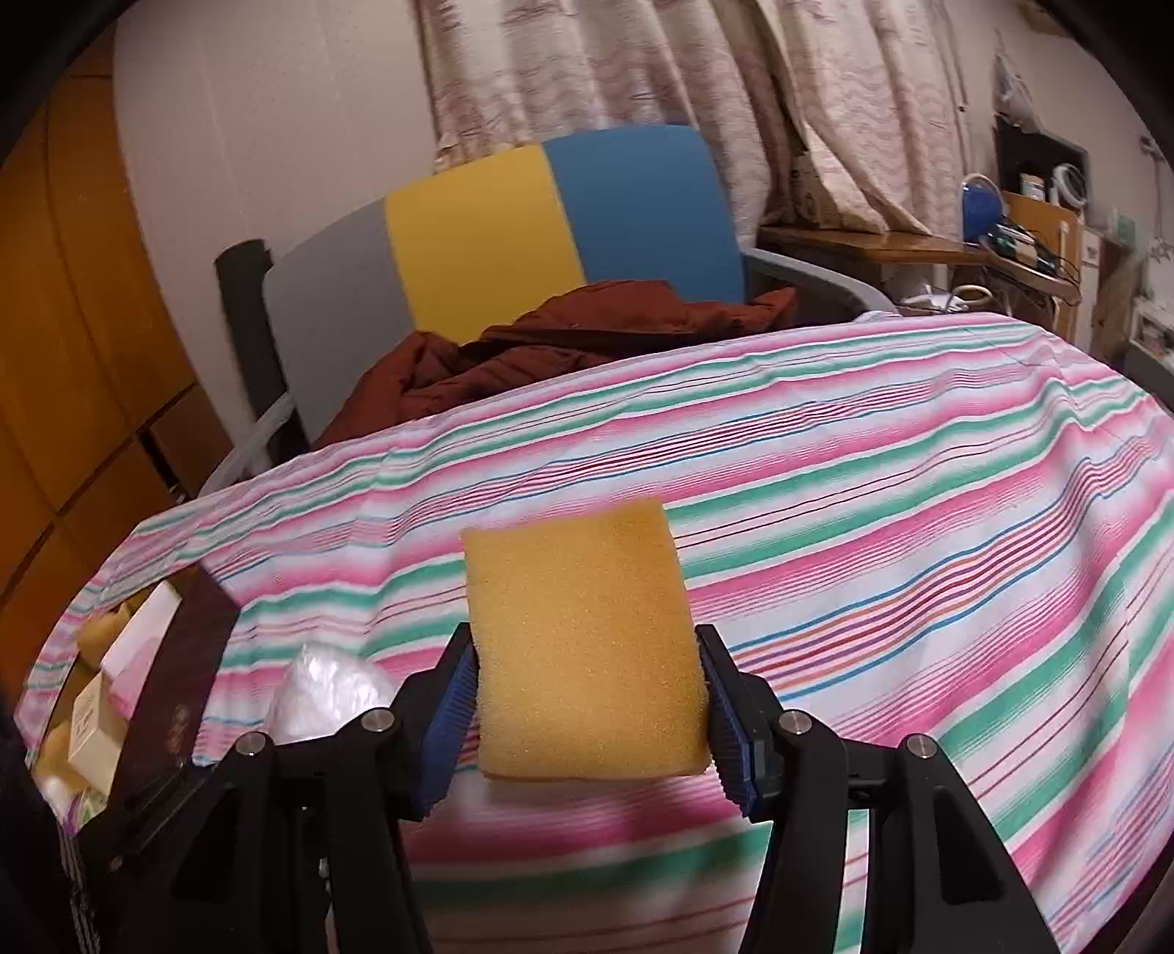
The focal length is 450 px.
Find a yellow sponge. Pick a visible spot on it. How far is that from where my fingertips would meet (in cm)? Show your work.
Where the fingertips would meet: at (586, 638), depth ~ 12.9 cm
Yellow sponge: at (593, 684), depth ~ 9.7 cm
Ahead = object depth - fingertip depth = 9.7 - 12.9 = -3.2 cm
Right of the fingertips ~ 0.1 cm
Down from the fingertips ~ 0.2 cm
Total distance = sqrt(ahead**2 + right**2 + down**2) = sqrt((-3.2)**2 + 0.1**2 + 0.2**2) = 3.2 cm
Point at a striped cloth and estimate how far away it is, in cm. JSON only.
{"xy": [923, 521], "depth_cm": 20.0}
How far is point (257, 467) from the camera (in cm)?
77.5
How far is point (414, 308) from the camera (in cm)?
86.0
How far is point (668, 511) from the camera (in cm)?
25.6
